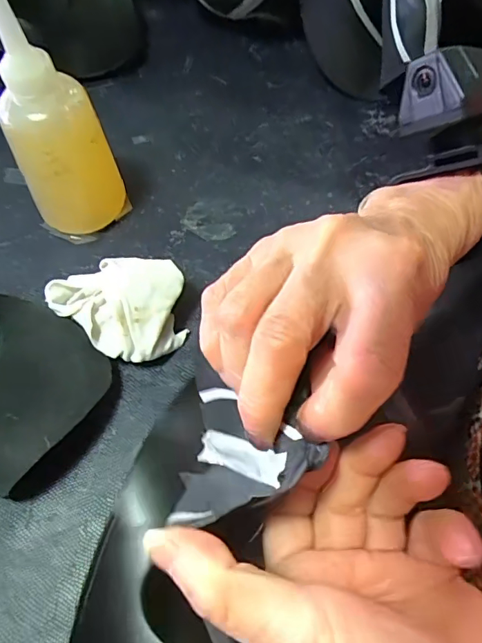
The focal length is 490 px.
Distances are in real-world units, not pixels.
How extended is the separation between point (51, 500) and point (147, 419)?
0.070 m

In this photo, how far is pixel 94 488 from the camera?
0.893 feet

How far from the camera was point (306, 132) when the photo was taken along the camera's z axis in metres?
0.397

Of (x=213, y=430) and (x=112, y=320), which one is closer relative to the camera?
(x=213, y=430)

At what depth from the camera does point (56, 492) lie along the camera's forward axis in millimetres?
271

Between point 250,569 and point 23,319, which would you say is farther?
point 23,319

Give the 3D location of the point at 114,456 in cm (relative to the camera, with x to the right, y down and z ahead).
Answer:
(-7.5, 8.0, 28.1)

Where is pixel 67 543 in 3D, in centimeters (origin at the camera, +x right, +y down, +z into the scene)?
(-9.5, 12.0, 25.7)

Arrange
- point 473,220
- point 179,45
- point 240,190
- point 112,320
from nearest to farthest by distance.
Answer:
point 473,220
point 112,320
point 240,190
point 179,45

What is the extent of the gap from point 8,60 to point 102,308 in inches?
5.73

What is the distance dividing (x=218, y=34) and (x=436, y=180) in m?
0.305

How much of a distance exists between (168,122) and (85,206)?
0.123 meters

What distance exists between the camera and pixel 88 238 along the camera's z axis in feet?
1.154

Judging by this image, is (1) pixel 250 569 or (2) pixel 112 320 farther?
(2) pixel 112 320

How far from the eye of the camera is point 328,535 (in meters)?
0.180

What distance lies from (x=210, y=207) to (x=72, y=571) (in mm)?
255

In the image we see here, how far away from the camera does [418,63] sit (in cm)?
20.5

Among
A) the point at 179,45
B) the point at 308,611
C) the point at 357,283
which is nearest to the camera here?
the point at 308,611

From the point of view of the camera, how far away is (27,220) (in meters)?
0.359

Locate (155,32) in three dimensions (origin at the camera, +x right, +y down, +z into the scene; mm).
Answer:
(-80, -266, 452)

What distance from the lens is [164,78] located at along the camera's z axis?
0.429 m

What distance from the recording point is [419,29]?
1.167 feet

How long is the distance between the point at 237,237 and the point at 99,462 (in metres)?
0.179
